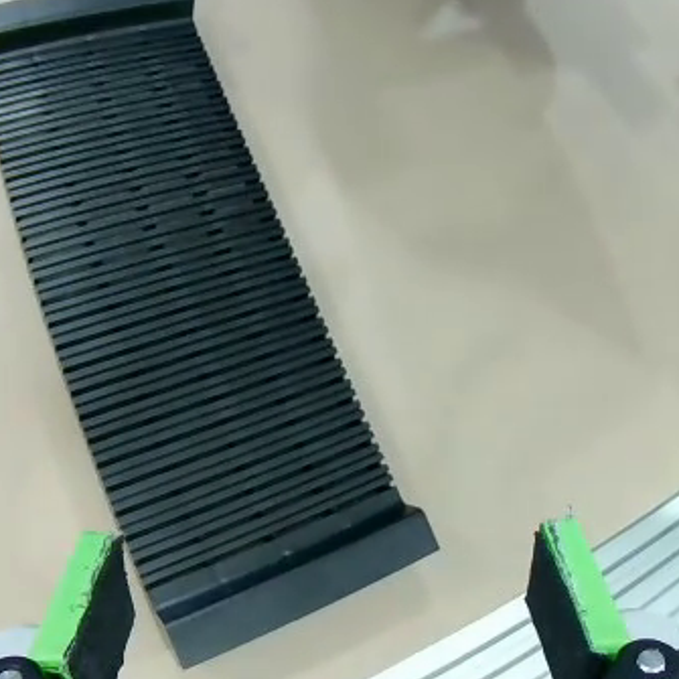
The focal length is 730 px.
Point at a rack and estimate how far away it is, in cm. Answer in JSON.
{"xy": [193, 311], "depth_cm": 47.8}
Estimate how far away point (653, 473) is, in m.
0.59
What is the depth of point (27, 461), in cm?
42.6
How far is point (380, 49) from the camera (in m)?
0.64
